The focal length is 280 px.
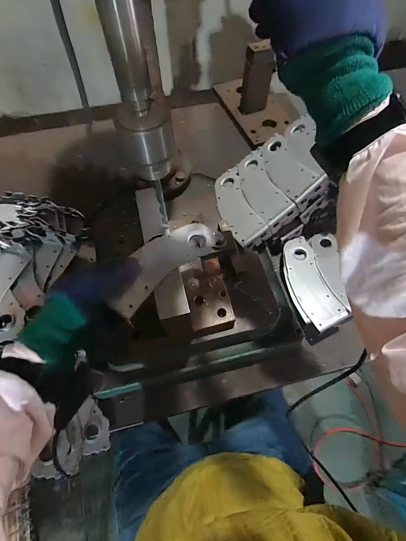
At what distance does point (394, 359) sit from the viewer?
0.238 metres

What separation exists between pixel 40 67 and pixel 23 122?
0.226 m

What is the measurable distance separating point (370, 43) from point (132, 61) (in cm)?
17.9

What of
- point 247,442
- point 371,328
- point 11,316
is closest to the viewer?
point 371,328

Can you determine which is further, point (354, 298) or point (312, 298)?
point (312, 298)

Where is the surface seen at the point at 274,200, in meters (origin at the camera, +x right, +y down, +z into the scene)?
(0.135, -0.132, 0.519)

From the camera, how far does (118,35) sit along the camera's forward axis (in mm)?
189

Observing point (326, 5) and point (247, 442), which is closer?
point (326, 5)

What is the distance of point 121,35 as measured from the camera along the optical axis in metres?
0.189

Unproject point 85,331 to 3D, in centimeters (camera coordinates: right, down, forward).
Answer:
(-13.6, 7.1, 32.0)

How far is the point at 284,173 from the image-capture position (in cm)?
53.3

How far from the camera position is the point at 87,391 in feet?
1.087

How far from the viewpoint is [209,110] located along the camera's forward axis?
0.844 m

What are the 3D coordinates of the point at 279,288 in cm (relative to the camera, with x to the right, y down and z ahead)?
(14.3, 3.3, 51.7)

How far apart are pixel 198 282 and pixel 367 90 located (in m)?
0.328

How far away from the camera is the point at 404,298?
0.761 ft

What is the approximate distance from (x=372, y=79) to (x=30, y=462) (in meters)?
0.484

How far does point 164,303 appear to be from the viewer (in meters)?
0.348

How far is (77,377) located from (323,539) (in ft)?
0.923

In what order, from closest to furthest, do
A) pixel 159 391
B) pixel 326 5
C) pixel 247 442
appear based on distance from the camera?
1. pixel 326 5
2. pixel 159 391
3. pixel 247 442

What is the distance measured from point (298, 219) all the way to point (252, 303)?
8.66 inches

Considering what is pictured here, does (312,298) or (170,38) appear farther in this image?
(170,38)

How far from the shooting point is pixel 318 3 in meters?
0.188
